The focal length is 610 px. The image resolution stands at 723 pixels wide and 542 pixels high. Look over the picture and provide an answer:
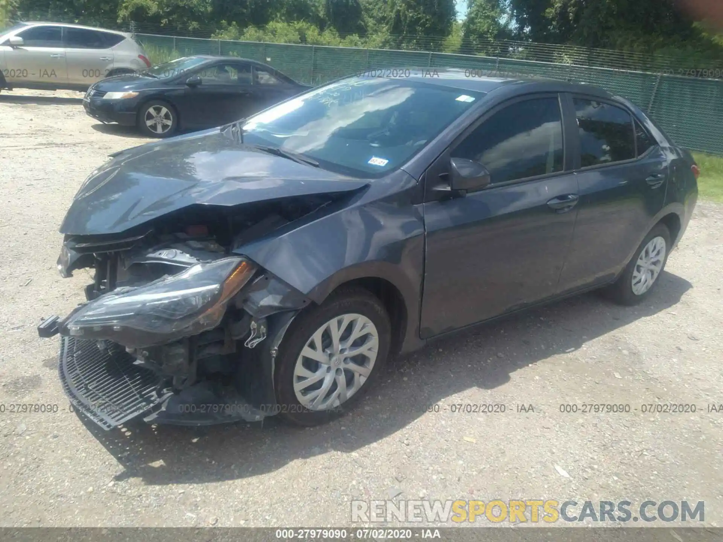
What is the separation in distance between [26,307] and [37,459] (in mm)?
1708

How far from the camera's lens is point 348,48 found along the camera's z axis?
16016 mm

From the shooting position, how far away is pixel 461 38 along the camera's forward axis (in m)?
28.6

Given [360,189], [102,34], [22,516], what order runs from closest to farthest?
1. [22,516]
2. [360,189]
3. [102,34]

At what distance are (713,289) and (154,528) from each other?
217 inches

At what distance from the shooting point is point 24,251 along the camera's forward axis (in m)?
5.22

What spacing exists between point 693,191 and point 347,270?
3931 millimetres

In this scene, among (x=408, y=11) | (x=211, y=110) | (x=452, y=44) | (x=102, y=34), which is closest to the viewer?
(x=211, y=110)

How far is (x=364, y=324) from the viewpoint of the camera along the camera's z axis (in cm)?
331

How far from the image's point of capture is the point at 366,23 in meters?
44.0

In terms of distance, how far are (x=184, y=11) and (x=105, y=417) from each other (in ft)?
104

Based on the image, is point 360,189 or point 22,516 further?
point 360,189

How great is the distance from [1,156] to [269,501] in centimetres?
751

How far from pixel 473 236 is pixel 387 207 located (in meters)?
0.63

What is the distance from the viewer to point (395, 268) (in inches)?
129

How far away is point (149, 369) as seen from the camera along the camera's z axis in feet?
9.88

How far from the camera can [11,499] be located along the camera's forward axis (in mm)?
2691

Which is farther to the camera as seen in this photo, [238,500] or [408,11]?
[408,11]

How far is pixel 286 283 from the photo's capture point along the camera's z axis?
2889mm

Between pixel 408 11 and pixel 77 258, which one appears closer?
pixel 77 258

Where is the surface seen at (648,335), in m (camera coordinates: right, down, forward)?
(2.27, 0.51, 4.85)

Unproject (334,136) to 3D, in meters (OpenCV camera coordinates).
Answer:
(-0.17, -0.87, 3.96)

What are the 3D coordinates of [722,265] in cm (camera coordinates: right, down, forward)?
(388, -5, 661)
